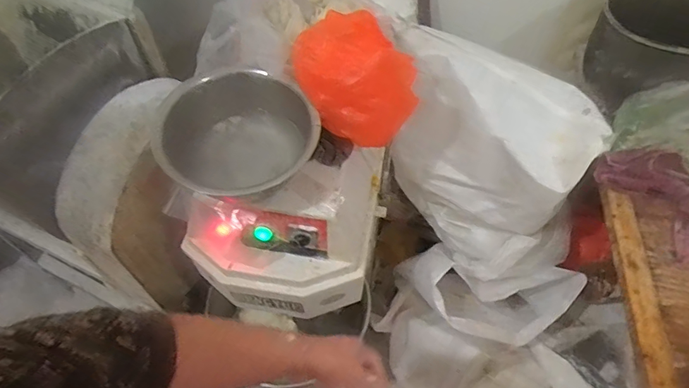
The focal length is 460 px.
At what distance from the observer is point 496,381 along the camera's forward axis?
984 millimetres

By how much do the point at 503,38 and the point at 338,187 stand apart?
531 mm

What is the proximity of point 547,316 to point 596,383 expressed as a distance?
191 millimetres

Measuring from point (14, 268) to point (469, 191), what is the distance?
3.574 feet

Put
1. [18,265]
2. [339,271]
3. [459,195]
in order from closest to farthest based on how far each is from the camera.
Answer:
[339,271] → [459,195] → [18,265]

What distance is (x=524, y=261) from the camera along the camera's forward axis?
926mm

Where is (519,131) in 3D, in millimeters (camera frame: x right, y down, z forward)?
(314, -111, 828)

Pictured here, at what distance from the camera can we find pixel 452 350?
1108 millimetres

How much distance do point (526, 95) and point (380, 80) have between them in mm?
325

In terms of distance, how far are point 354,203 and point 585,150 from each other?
14.74 inches

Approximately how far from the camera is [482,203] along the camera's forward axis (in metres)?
0.893

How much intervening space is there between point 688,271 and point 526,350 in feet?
1.326

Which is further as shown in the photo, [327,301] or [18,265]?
[18,265]

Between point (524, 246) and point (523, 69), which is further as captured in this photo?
point (524, 246)

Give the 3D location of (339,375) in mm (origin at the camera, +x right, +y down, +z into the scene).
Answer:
(-5, 194, 497)

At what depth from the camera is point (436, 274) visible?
883mm

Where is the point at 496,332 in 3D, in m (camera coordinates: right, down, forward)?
(0.295, 0.269, 0.898)

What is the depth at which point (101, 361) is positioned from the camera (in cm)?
29.6

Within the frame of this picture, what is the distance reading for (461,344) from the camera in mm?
1098

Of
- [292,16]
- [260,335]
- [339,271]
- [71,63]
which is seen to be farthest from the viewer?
[339,271]

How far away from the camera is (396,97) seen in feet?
2.174

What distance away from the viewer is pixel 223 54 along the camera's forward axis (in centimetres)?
67.8

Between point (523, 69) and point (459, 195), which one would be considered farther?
point (459, 195)
